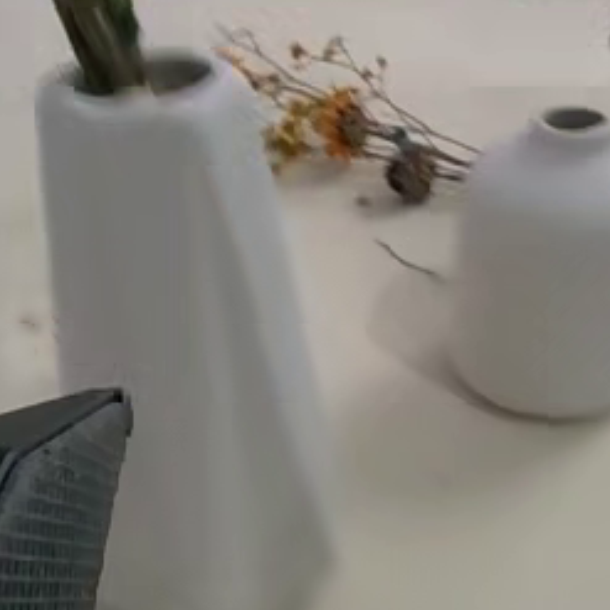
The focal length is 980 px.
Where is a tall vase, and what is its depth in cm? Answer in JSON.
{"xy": [174, 282], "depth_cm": 21.0}
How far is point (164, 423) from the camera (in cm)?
22.6
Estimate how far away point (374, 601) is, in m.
0.281
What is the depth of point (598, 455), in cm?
33.4
